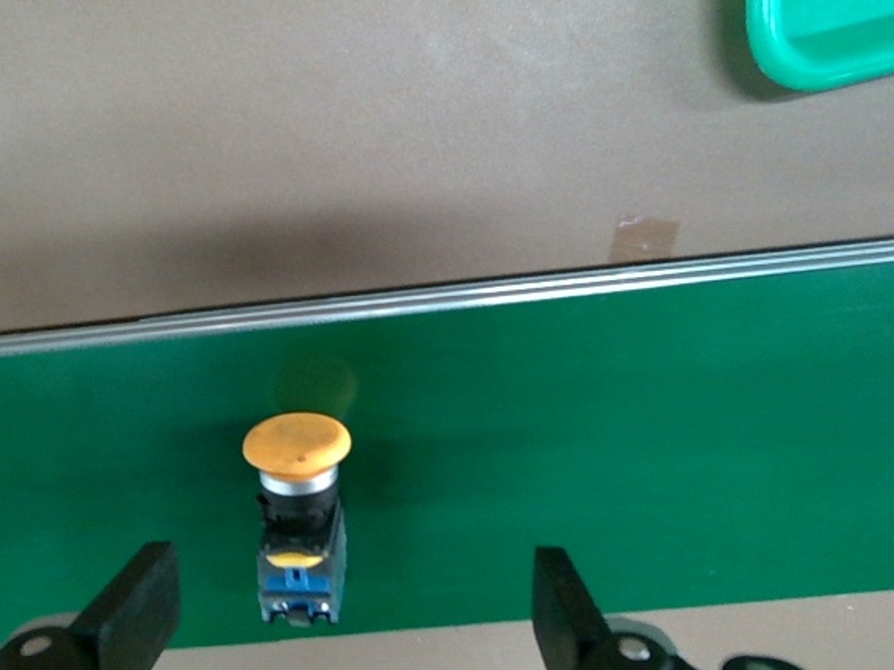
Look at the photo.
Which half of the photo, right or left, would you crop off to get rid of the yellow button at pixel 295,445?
left
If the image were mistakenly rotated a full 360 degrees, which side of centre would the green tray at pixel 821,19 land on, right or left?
right
